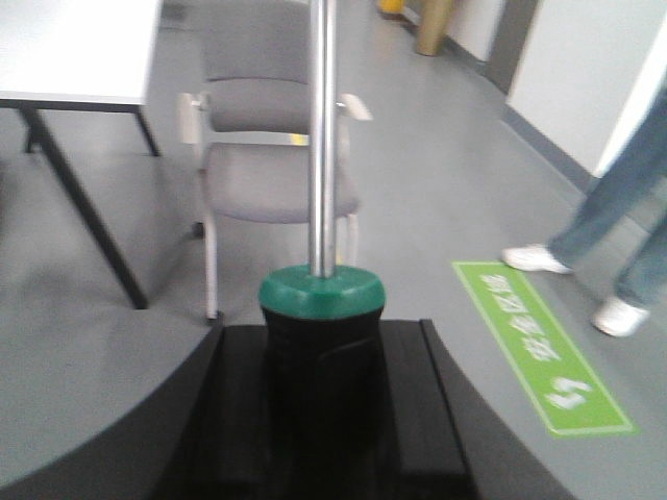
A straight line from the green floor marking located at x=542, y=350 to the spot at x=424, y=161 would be 1.32 metres long.
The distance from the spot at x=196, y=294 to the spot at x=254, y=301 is 0.19 metres.
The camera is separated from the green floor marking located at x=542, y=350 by 1.73 metres.
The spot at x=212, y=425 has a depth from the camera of 0.08 metres.
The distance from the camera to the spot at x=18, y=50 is 1.31 metres.
